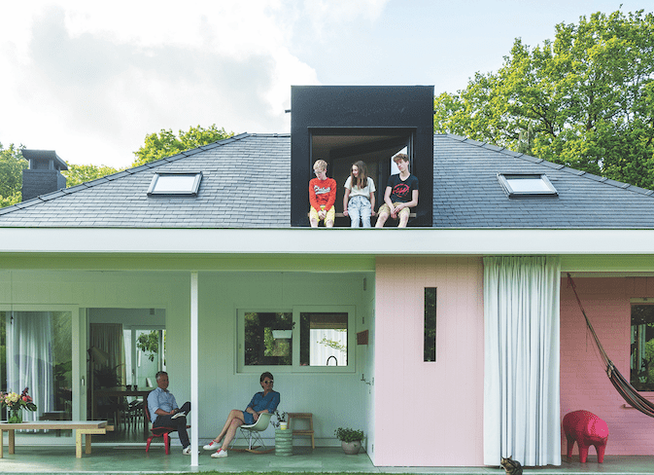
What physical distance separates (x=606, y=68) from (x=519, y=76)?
7.73 feet

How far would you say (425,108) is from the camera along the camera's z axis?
9232 mm

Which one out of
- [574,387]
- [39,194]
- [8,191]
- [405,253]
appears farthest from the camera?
[8,191]

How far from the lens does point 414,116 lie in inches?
363

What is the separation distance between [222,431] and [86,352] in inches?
88.1

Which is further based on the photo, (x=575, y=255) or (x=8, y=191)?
(x=8, y=191)

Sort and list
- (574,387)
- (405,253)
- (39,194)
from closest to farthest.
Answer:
(405,253)
(574,387)
(39,194)

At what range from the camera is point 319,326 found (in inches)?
381

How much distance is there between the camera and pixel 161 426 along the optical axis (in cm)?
853

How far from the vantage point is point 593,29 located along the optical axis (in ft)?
66.9

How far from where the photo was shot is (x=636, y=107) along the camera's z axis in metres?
19.4

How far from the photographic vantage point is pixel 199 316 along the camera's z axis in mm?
9417

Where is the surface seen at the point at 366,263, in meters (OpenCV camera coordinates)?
(0.42, 0.27, 7.61)

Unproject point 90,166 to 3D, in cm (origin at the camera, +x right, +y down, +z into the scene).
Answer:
(-1311, -391, 3921)

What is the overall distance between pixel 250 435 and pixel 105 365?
228cm

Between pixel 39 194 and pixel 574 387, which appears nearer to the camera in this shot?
pixel 574 387

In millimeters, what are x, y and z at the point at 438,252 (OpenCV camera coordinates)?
(1131, 153, 7252)

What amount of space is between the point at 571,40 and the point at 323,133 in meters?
14.3

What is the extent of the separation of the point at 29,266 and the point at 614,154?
16.4 metres

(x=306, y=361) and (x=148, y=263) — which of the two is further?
(x=306, y=361)

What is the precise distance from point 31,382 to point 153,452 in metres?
1.95

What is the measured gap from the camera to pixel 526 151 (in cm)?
2052

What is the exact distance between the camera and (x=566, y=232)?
724cm
